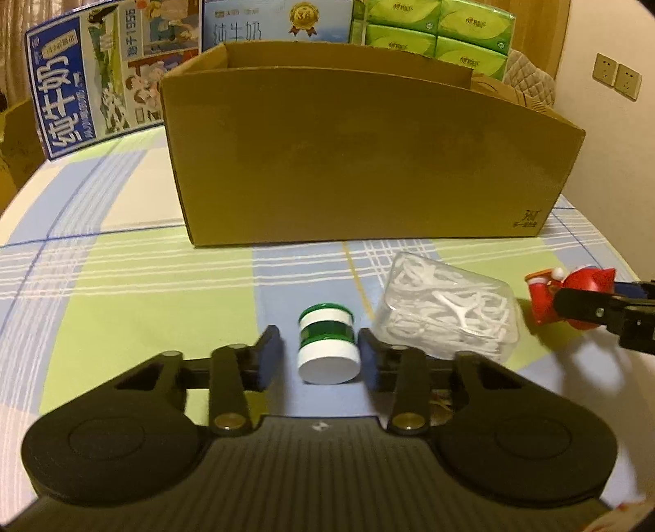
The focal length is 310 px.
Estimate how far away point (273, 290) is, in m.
0.197
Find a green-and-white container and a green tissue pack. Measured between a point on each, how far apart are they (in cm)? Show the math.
Green-and-white container: at (328, 355), depth: about 12.6 cm
Green tissue pack: at (481, 24), depth: about 34.3 cm
Offset in the image plane: about 51.1 cm
Depth offset = 34.3 - 12.6 = 21.7 cm
Distance = sqrt(offset in the image plane^2 + depth offset^2) = sqrt(51.1^2 + 21.7^2) = 55.5 cm
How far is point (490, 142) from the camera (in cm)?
17.8
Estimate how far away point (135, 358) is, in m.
0.148
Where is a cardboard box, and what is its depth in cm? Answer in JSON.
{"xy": [294, 141], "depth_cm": 16.8}
